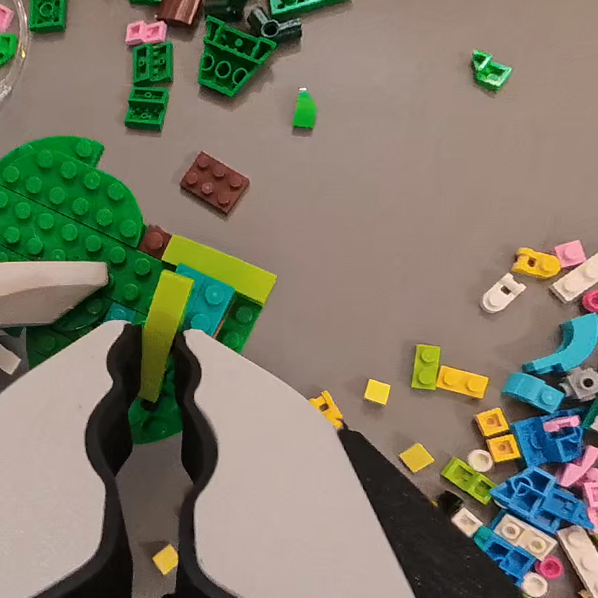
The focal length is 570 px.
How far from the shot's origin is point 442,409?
224 mm

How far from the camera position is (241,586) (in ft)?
0.21

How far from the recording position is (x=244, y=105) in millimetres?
249

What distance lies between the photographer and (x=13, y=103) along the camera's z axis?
0.25 metres

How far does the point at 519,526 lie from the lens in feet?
0.68

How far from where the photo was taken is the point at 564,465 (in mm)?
216

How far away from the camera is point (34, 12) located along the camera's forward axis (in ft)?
0.83
